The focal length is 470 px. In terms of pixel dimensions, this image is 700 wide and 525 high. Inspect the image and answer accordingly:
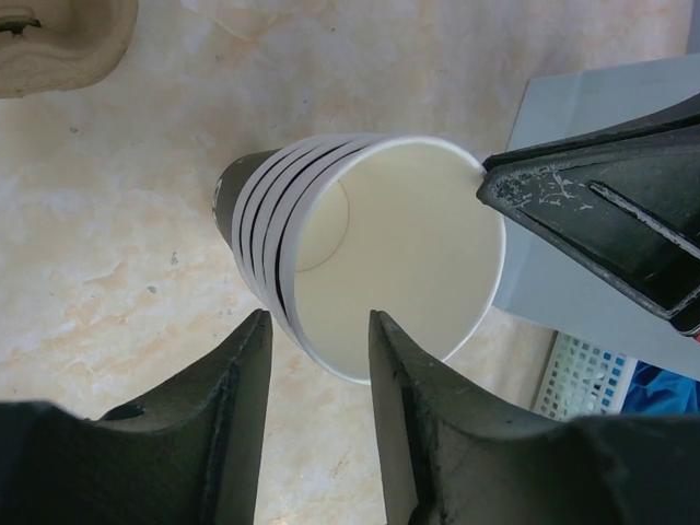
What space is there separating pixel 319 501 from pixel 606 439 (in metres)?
0.449

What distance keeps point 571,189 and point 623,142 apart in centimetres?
2.1

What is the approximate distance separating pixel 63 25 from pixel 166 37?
7.7cm

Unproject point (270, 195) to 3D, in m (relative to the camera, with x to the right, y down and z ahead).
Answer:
(-0.031, -0.026, 0.182)

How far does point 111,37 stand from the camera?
203mm

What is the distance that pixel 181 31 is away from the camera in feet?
0.937

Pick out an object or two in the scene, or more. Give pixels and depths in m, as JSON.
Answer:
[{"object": "top cup", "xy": [395, 252], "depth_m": 0.239}]

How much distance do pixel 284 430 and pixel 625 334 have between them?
0.268 m

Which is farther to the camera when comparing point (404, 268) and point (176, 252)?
point (176, 252)

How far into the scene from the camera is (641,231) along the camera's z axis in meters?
0.171

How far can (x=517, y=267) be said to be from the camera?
1.390 feet

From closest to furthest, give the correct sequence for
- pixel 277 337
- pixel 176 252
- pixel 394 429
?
pixel 394 429, pixel 176 252, pixel 277 337

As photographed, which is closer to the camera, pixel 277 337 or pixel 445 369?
pixel 445 369

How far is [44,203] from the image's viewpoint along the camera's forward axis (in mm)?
266

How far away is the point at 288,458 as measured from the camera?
40.0cm

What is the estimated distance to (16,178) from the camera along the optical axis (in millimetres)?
257

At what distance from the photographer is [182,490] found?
0.055 m

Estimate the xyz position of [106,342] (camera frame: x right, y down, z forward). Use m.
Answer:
(-0.162, 0.053, 0.302)
